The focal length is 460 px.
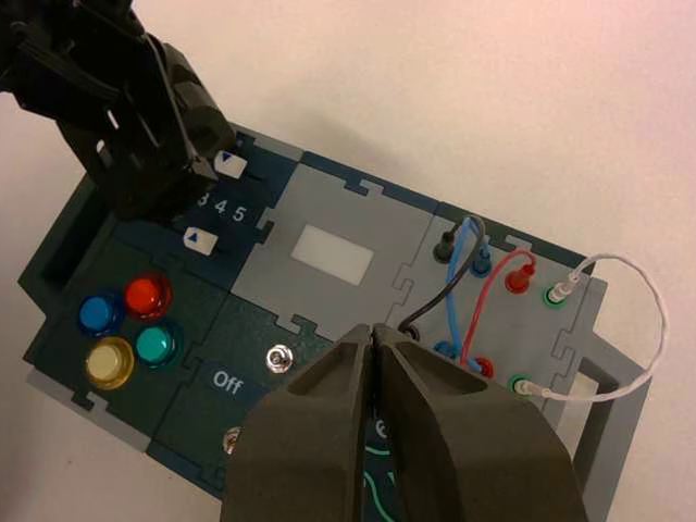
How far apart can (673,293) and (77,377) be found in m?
0.422

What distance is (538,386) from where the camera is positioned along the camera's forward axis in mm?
245

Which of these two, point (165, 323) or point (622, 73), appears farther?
point (622, 73)

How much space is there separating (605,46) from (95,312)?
1.519 ft

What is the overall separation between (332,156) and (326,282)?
0.161 m

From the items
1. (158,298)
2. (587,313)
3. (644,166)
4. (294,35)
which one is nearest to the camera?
(587,313)

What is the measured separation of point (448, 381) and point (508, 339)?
0.606 ft

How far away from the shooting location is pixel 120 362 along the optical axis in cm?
28.4

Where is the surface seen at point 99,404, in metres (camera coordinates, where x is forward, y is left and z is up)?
(0.286, 0.156, -0.090)

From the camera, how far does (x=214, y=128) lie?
285 millimetres

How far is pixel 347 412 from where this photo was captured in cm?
8.1

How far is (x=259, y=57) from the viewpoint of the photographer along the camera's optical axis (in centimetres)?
45.1

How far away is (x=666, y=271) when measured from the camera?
349mm

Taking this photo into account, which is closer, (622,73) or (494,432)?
(494,432)

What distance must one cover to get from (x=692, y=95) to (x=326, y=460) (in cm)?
46.1

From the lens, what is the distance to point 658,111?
0.386 m

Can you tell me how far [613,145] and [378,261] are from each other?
24.0 centimetres

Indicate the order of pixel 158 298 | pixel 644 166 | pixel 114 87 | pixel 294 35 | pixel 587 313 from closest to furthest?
pixel 114 87
pixel 587 313
pixel 158 298
pixel 644 166
pixel 294 35

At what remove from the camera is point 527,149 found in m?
0.391

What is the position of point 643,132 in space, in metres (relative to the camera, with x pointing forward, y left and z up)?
(0.383, -0.244, 0.107)

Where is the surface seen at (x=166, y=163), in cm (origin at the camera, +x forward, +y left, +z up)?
(20.0, 7.9, 4.2)

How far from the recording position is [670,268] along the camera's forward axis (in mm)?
350
